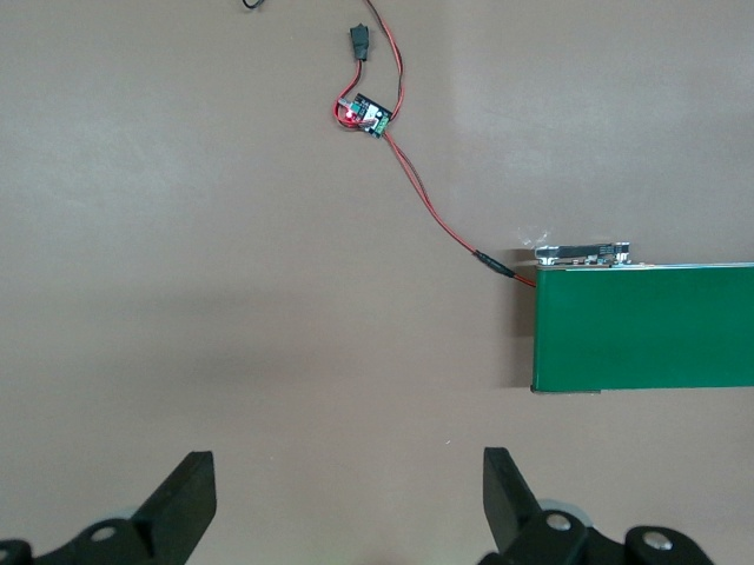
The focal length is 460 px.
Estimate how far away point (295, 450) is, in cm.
64.3
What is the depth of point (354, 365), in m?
0.620
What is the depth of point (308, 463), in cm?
64.6
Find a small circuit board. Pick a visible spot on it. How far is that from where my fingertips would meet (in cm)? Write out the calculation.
Where the fingertips would meet: pixel (352, 460), depth ≈ 16.4 cm
Small circuit board: pixel (368, 111), depth ≈ 55.4 cm
Ahead = object depth − fingertip depth = 55.4 − 16.4 = 39.0 cm
Right of the fingertips ≈ -0.5 cm
Down from the fingertips ≈ -27.7 cm
Total distance = √(ahead² + right² + down²) = √(39.0² + (-0.5)² + (-27.7)²) = 47.8 cm
